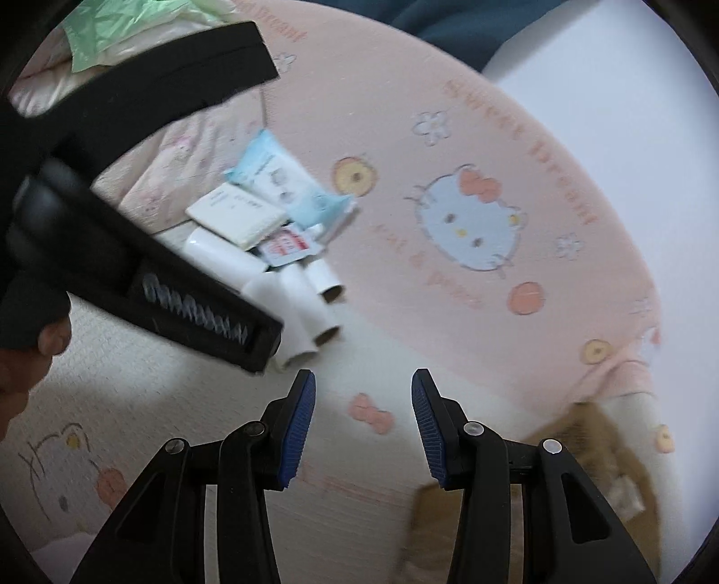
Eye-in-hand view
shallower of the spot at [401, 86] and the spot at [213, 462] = the spot at [213, 462]
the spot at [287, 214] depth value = 37.9 centimeters
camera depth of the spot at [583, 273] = 39.2 centimeters
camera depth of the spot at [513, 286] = 45.5 centimeters
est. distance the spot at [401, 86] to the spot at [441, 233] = 26.7 centimeters
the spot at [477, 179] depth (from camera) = 39.8 centimeters
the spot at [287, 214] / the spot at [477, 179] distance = 31.3 centimeters
